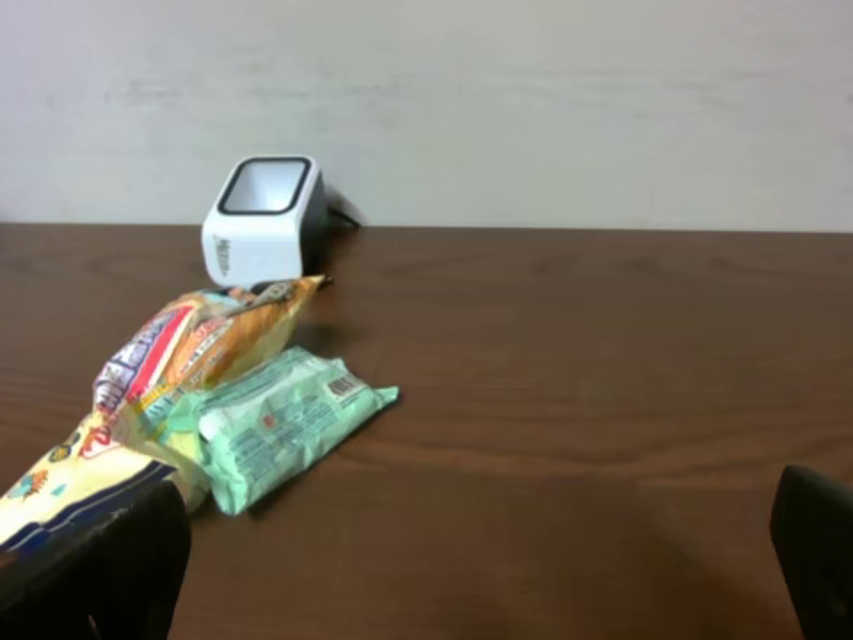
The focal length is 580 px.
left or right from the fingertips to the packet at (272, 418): Left.
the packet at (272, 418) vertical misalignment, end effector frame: Down by 108 millimetres.
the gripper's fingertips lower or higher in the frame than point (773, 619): Higher.
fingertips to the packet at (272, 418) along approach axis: 189 millimetres.
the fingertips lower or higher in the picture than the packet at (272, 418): Lower.
